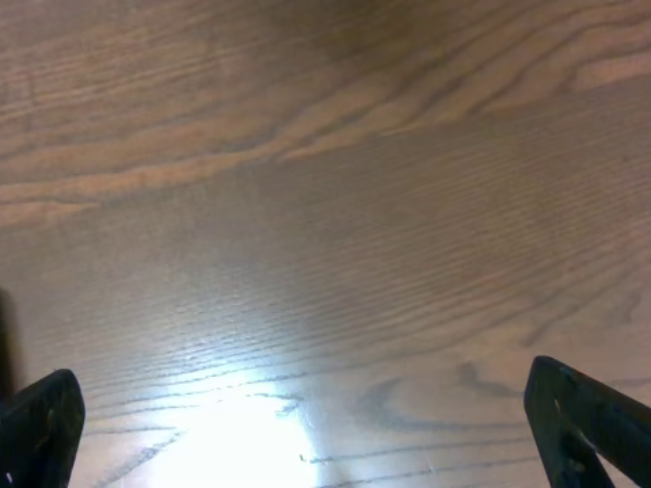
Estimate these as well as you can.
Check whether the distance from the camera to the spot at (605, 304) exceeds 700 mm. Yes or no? No
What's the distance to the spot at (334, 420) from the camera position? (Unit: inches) Somewhere near 13.3 in.
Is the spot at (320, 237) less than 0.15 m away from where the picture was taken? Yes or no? No
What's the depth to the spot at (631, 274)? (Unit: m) 0.347 m or so.
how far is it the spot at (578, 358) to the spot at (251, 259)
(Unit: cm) Somewhere around 25.9 cm.
